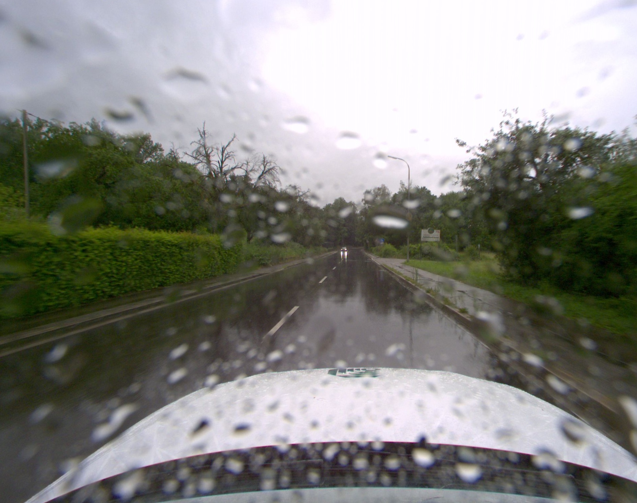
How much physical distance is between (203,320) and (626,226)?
50.9ft

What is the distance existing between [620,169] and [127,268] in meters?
13.4

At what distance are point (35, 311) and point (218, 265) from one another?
31.5 ft

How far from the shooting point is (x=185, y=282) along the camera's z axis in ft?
46.0

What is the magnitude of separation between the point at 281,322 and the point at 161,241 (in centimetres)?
781

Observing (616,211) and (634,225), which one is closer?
(634,225)

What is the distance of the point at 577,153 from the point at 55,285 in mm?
14337

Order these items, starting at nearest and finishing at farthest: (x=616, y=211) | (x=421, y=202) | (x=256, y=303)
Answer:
(x=616, y=211), (x=256, y=303), (x=421, y=202)

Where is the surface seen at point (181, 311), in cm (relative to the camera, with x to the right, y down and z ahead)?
(-543, 237, 1366)

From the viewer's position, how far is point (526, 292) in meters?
7.73

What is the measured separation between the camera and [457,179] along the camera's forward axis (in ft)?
34.7

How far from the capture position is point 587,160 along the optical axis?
8568 millimetres

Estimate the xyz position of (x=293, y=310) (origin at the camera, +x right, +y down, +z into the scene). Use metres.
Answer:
(-0.55, 1.40, 7.94)

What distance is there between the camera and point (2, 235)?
7.18 metres

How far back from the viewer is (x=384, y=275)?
47915 mm

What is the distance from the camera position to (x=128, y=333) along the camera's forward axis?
424 inches

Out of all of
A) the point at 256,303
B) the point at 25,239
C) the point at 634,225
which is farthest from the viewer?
the point at 256,303

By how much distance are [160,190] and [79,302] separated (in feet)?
85.7

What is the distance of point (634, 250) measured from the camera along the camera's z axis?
5.10 m

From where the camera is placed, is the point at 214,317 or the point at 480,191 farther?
the point at 214,317

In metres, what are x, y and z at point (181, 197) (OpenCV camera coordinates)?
(-13.59, -5.39, 34.00)

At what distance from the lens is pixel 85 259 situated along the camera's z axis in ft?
29.7
